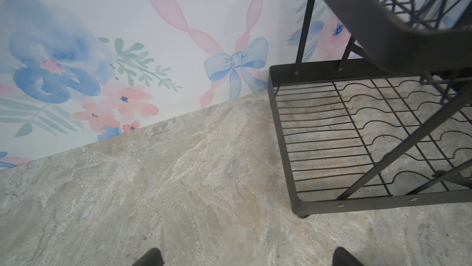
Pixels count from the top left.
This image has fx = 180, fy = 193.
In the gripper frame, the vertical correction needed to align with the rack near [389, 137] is 37 millimeters down.
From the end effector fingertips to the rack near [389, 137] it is 394 millimeters.
